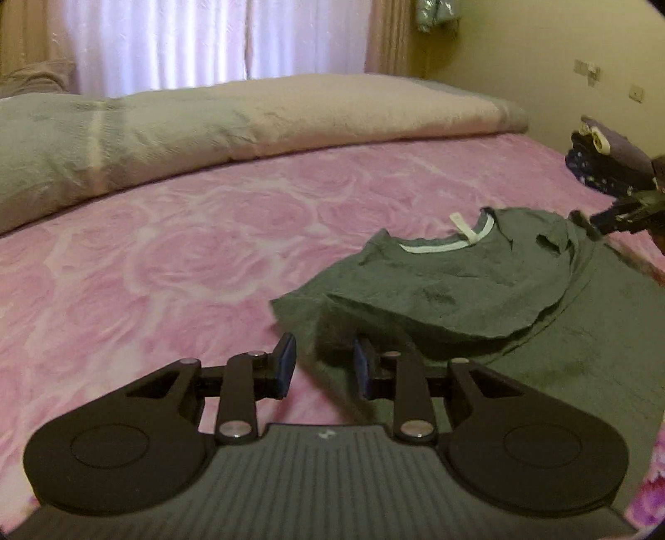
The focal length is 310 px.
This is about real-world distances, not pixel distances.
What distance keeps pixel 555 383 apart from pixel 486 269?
132 mm

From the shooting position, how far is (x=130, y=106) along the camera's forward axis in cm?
46.5

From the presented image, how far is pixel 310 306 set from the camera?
0.644ft

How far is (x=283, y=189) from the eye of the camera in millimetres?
414

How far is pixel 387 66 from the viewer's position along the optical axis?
1.721 meters

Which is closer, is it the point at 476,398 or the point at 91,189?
the point at 476,398

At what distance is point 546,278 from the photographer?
0.824ft

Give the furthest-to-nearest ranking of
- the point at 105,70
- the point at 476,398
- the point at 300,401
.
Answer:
the point at 105,70, the point at 300,401, the point at 476,398

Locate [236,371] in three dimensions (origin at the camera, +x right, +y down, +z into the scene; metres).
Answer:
(-0.027, 0.032, 0.086)

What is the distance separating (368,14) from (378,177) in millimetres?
1749

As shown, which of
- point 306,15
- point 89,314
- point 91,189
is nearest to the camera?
point 89,314

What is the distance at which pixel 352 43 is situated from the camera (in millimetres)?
1551

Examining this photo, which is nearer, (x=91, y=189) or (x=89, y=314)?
(x=89, y=314)

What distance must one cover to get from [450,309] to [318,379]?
0.380 feet

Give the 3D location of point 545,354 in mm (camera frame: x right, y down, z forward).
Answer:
(168, 68, 189)

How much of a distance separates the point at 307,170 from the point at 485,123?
2.249 feet

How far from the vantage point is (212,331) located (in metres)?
0.209

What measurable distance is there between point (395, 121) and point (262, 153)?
31.5cm

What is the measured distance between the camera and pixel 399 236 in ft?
1.091

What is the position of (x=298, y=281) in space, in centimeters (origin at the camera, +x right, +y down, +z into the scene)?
(-2.4, 1.3, 26.0)

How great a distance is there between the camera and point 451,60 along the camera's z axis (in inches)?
70.63

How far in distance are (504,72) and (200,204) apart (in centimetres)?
215.1

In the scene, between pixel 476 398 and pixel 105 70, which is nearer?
pixel 476 398
